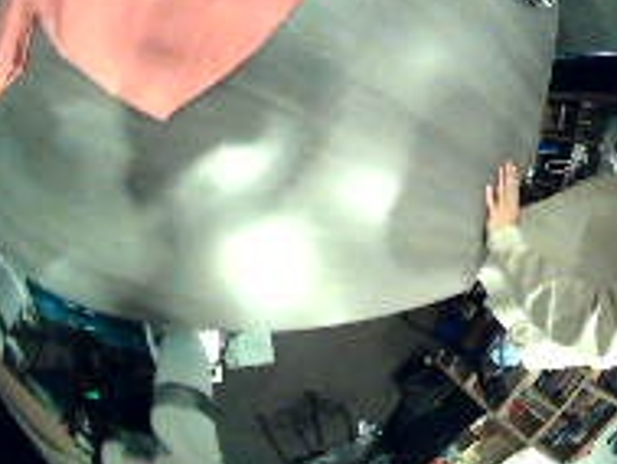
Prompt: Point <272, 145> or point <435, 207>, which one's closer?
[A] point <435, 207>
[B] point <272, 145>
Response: B

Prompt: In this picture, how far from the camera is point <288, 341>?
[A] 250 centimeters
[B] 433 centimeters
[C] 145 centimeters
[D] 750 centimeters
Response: C

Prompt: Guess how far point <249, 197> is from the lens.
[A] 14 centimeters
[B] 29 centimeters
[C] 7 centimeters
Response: B

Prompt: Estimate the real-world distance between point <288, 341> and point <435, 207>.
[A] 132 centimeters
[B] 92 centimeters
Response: A

